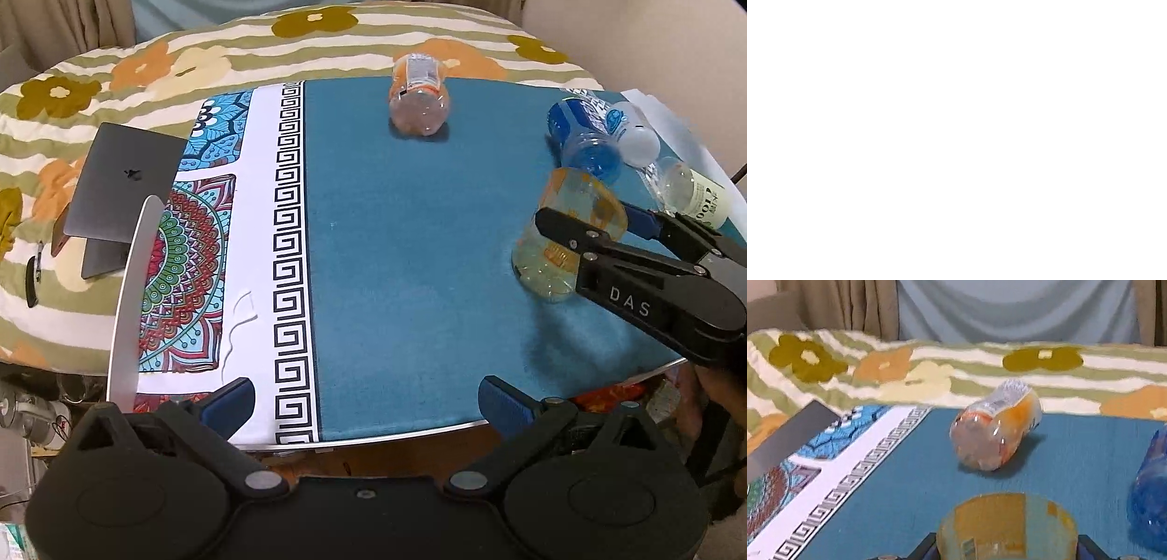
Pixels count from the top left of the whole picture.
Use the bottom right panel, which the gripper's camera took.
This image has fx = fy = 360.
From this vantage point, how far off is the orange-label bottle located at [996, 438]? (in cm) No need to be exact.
30cm

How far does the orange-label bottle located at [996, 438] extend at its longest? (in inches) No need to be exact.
4in

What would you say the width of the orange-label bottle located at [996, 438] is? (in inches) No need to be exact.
2in

